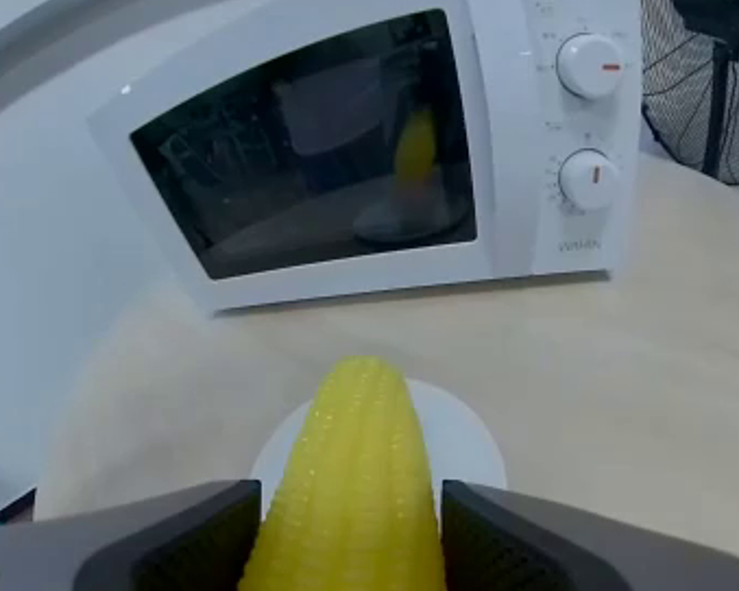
Judging by eye, the point at (369, 321) is 29.8 cm from the camera.
The range from the camera to the point at (323, 171) is 24.9 cm.
The point at (552, 186) sits 21.7 cm from the camera.
Looking through the camera, the small white plate @ (478, 430) is about 18.1 cm away.
The image puts the point at (149, 328) at a depth of 40.5 cm.
The 3D distance between the point at (413, 262) and the small white plate @ (478, 430) comes to 15.1 cm.
Along the camera's viewing axis, the point at (413, 262) is 28.2 cm out.
